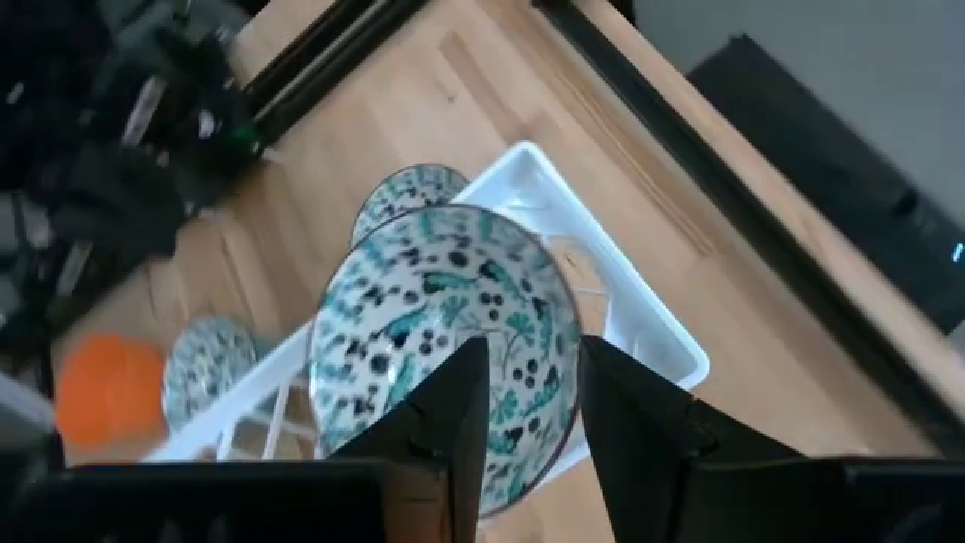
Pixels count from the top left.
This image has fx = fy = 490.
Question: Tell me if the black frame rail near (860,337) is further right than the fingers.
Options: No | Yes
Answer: Yes

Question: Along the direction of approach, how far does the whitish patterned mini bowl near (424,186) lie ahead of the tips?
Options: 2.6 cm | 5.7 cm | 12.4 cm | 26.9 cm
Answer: 26.9 cm

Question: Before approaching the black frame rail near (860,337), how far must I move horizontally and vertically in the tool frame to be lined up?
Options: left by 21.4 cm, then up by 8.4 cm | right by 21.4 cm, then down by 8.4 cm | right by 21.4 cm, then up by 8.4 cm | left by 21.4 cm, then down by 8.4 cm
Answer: right by 21.4 cm, then down by 8.4 cm

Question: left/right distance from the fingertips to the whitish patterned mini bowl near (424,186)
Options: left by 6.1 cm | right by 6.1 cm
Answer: left by 6.1 cm

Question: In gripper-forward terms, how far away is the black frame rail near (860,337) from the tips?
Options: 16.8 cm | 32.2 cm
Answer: 16.8 cm

